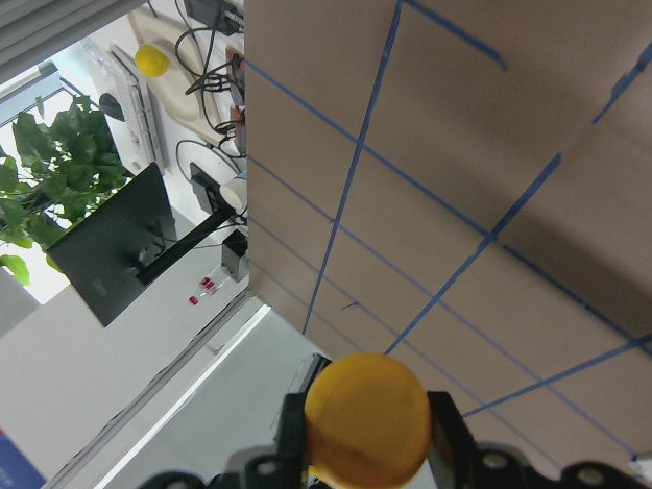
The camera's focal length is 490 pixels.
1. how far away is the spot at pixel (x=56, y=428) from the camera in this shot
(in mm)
2376 mm
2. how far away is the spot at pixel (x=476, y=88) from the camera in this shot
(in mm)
548 mm
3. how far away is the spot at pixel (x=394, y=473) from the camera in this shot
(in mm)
136 mm
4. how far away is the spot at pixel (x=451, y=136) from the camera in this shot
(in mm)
620 mm
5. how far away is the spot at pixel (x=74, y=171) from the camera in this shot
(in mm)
2793 mm
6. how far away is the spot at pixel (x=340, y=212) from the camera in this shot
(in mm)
916 mm
